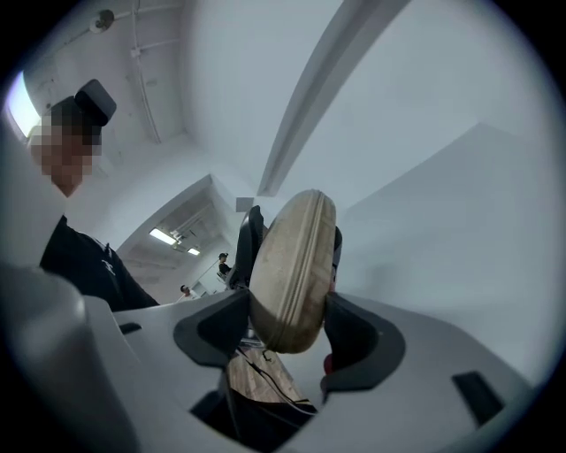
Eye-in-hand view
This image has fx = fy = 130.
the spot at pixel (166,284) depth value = 450.6 centimeters
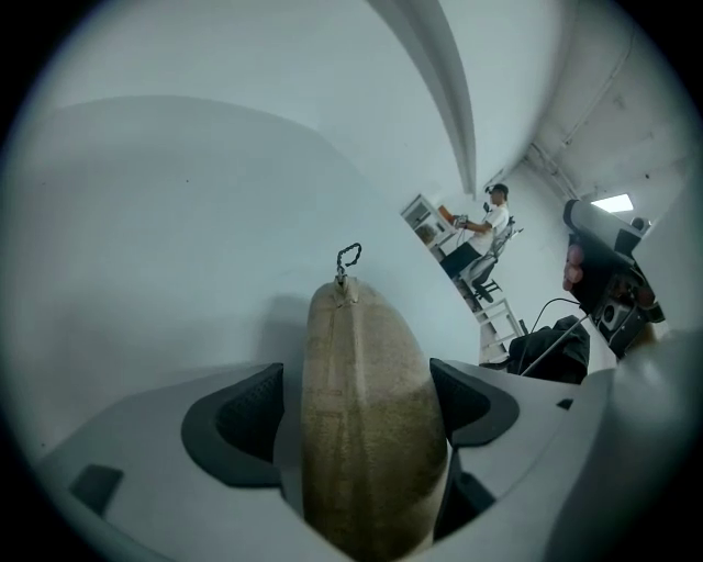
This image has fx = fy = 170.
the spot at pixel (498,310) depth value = 323.0 centimeters
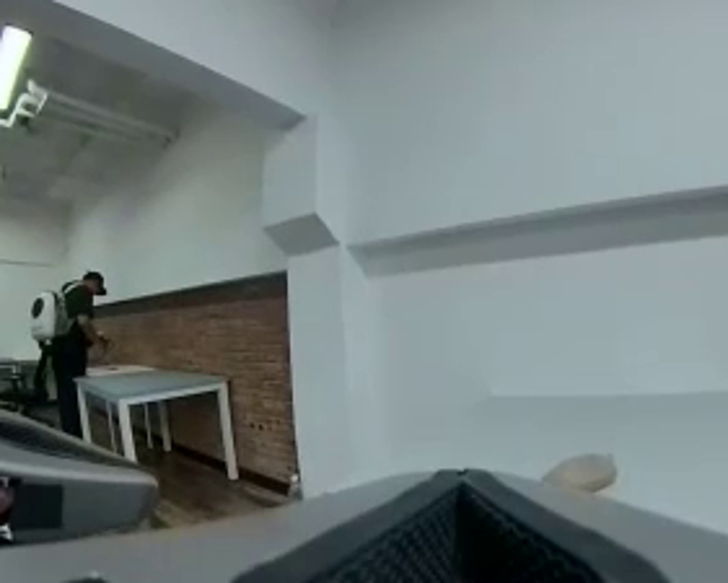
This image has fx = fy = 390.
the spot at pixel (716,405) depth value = 91.2 centimeters
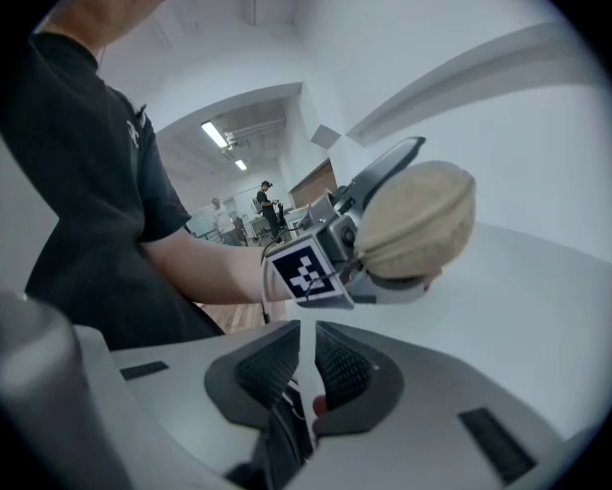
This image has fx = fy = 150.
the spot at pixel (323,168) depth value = 233.6 centimeters
